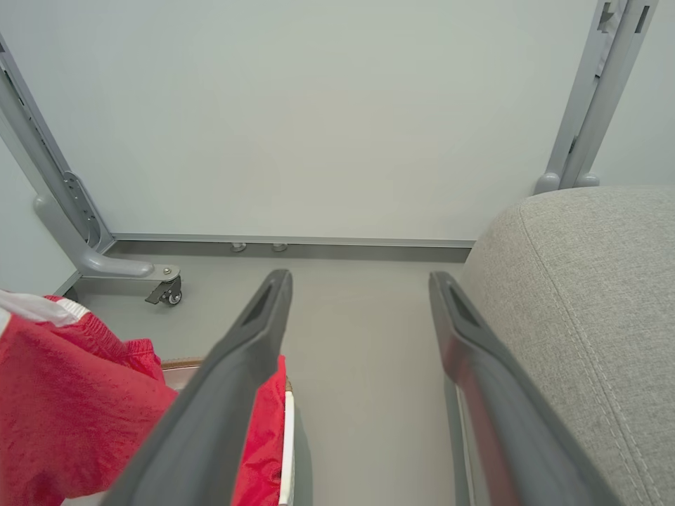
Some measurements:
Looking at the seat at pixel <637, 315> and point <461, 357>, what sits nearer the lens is point <461, 357>.
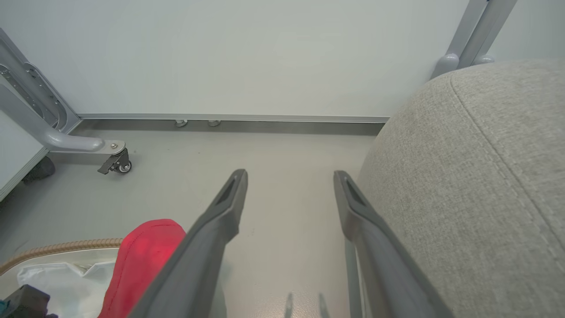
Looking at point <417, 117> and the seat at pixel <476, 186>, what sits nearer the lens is the seat at pixel <476, 186>.
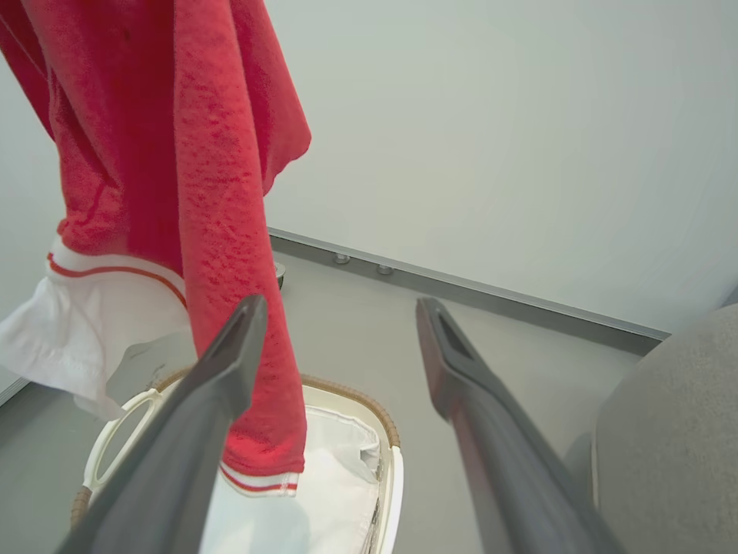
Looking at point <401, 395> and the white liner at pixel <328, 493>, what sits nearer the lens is the white liner at pixel <328, 493>.
